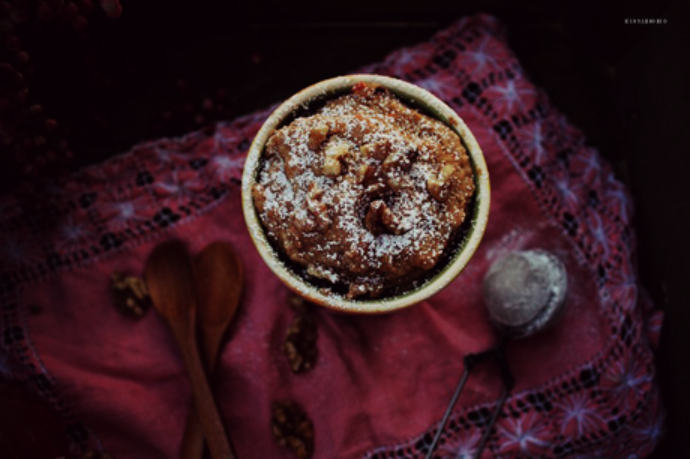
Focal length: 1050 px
Q1. Report the depth value at the ceramic ramekin. Use centimetres.
A1. 42.9

Q2. Does the gap between the lens and the point at (59, 303) exceed 100 centimeters?
A2. no

Q3. Is the point at (635, 210) further back in the scene than the point at (366, 269)?
A3. yes

Q4. Where along the depth axis is the point at (687, 227), counting from the camera (centimetres)?
A4. 49.9

Q5. What's the distance between the ceramic ramekin near (422, 105) and the point at (635, 210) (centimetres)?
A5. 15.8

Q6. Give the 3D distance separating the point at (366, 269) and the point at (687, 227). Use centimetres.
A6. 18.0

